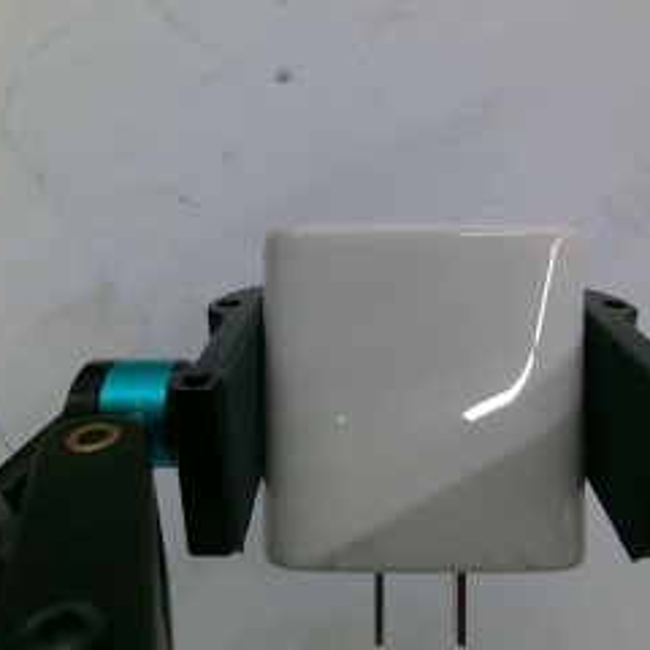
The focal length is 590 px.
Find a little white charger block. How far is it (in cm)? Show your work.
Location: (423, 318)
Edges: (425, 228), (425, 570)
Size in pixels = 570 - 228 = 342 px
True size: about 5.3 cm
Depth = focal length * true size / size in pixels = 590 * 5.3 / 342 = 9.1 cm
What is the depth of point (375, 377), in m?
0.091
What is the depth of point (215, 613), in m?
0.175
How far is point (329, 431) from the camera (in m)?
0.091
